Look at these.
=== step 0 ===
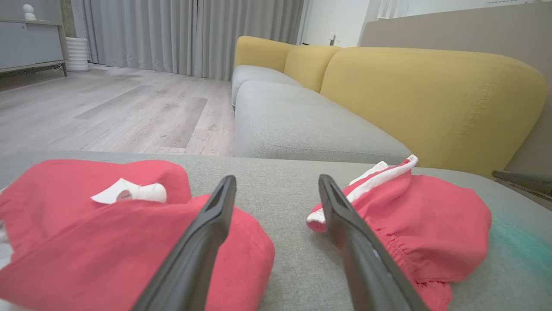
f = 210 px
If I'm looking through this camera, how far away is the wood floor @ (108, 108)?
143.6cm
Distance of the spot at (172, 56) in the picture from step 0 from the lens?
295.0cm
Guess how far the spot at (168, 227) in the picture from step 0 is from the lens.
11.8cm
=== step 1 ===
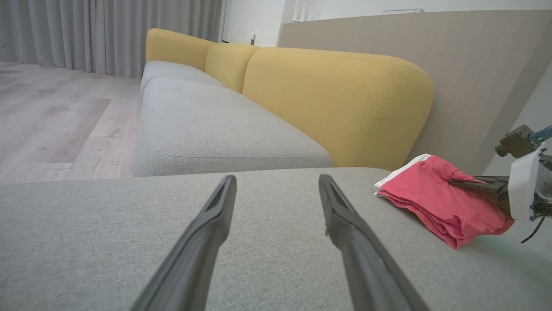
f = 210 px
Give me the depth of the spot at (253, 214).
25.0cm
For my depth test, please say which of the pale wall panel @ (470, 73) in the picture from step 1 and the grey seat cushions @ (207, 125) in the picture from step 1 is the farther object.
The pale wall panel
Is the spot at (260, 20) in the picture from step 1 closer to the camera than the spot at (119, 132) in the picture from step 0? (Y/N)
N
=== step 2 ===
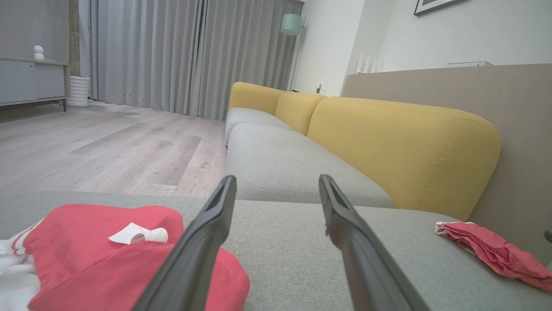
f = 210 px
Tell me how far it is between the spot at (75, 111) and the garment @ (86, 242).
287.5cm
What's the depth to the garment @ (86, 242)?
18.0cm
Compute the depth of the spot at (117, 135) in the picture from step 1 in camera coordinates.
115.9cm
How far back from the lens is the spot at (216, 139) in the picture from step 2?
222.9cm
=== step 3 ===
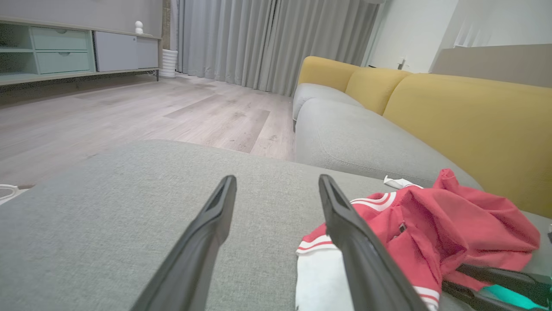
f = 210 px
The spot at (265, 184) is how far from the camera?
32.1cm
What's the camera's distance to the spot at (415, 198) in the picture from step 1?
34.5cm
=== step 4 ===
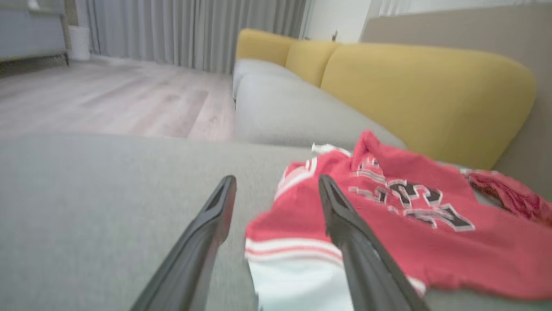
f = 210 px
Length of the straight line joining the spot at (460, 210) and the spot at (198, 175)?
34.6cm
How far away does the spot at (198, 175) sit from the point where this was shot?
27.0cm
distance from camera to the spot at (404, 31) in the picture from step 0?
122.0cm
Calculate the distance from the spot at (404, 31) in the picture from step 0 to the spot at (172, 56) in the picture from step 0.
292.0cm
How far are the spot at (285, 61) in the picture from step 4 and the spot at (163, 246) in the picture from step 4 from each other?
267.4cm
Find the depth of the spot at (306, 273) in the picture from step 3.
18.6cm
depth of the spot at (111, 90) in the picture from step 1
196.9cm
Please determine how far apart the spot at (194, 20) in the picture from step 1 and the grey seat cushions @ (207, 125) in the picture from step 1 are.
300.3cm
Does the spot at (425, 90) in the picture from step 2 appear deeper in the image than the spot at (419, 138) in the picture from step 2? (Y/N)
Y
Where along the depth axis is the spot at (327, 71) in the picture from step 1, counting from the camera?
80.5cm
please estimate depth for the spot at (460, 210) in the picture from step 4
26.9cm
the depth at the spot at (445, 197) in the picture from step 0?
25.4cm
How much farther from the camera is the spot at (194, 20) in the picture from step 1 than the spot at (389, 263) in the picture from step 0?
270.7cm
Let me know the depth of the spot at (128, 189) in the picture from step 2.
102.7cm
